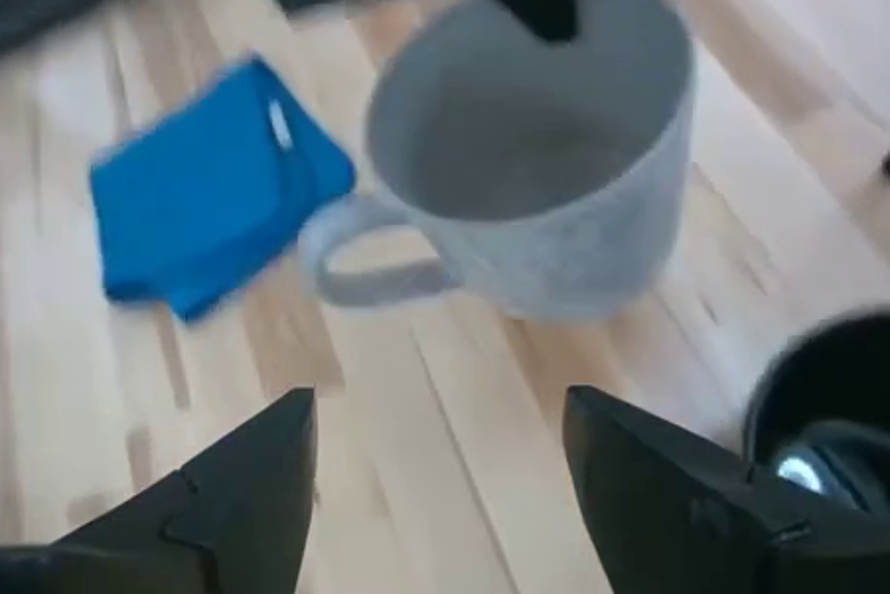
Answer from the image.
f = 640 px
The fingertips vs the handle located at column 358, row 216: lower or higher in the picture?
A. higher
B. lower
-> B.
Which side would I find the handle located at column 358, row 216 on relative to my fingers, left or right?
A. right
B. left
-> B.
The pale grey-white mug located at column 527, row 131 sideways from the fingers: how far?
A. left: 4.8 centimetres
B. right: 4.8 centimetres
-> B.
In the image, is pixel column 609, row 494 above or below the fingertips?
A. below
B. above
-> A.
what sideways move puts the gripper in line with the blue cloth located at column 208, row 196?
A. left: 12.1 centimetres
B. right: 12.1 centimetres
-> A.
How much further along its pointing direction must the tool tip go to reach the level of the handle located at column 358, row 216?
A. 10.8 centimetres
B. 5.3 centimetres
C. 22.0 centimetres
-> A.
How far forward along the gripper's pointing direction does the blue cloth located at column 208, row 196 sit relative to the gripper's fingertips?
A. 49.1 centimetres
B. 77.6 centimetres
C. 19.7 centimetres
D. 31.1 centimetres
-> D.
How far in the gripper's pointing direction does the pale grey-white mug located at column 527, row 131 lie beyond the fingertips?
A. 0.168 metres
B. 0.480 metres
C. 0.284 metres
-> A.
